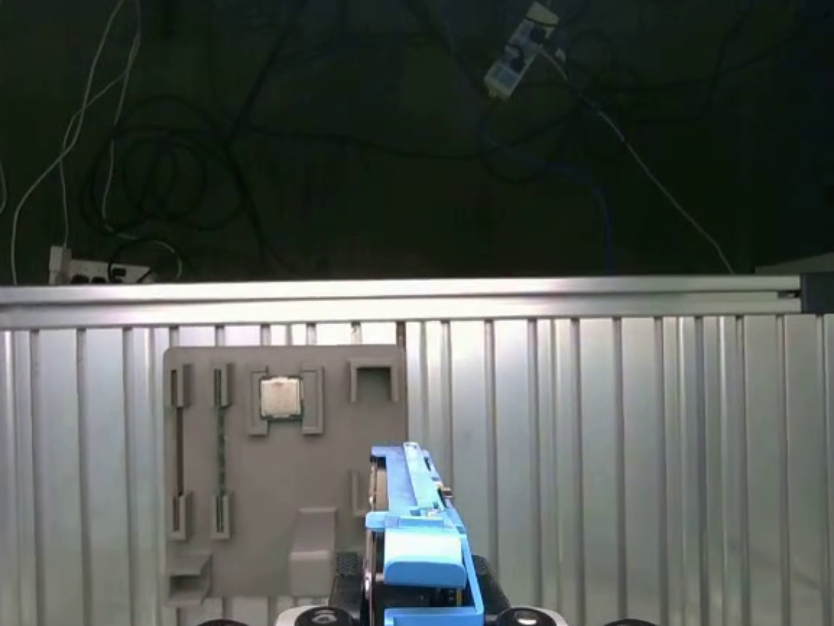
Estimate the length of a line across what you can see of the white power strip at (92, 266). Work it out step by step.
Actual size: about 20.3 cm
Edge pixels: (49, 266), (143, 266)
Size in pixels = 143 - 49 = 94 px
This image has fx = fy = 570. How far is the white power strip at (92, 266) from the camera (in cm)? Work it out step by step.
Distance = focal length * actual size / size in pixels = 570 * 20.3 / 94 = 123.1 cm
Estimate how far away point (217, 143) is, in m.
1.323
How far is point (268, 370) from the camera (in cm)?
48.9
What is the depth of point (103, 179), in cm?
131.3
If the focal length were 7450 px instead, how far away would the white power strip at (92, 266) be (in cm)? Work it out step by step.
Distance = focal length * actual size / size in pixels = 7450 * 20.3 / 94 = 1608.9 cm
